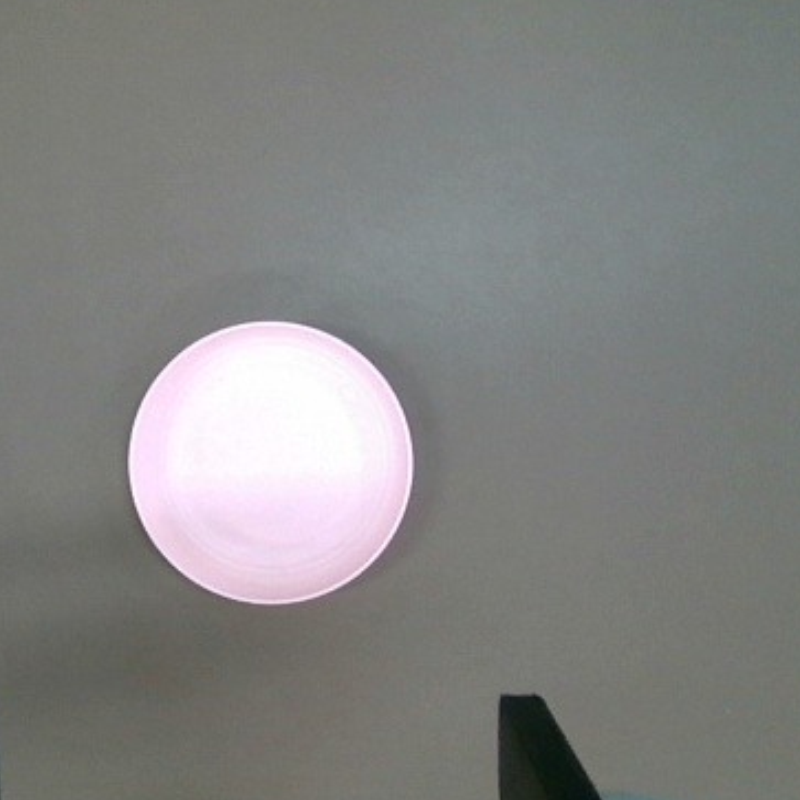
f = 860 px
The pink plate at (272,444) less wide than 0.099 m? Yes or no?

No

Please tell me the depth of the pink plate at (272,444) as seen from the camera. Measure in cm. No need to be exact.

The depth is 61 cm.

